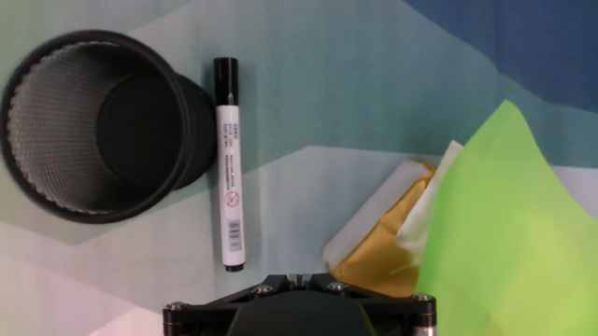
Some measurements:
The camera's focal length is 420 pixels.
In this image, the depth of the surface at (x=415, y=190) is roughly 0.249 m.
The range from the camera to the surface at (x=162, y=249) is 0.302 m.
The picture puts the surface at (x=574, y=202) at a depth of 0.272 m.
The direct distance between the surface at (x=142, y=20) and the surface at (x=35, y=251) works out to 0.179 m.
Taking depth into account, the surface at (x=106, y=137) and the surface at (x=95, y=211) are 0.099 m apart.
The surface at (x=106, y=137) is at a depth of 0.289 m.
